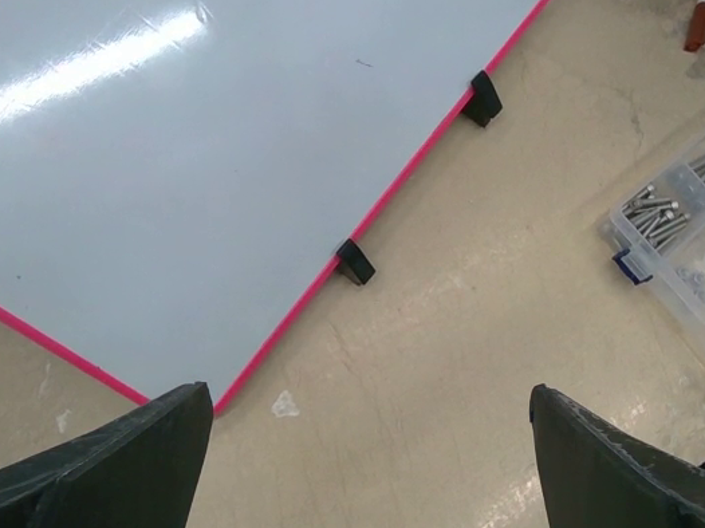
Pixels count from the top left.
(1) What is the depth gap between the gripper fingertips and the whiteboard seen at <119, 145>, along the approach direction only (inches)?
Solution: 6.7 inches forward.
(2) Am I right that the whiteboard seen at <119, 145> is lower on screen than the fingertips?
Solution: No.
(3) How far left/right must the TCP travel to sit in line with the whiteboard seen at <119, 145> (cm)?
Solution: Maybe 13.1 centimetres left.
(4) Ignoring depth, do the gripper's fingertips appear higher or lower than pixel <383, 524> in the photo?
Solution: In the photo, the gripper's fingertips appear higher than pixel <383, 524>.
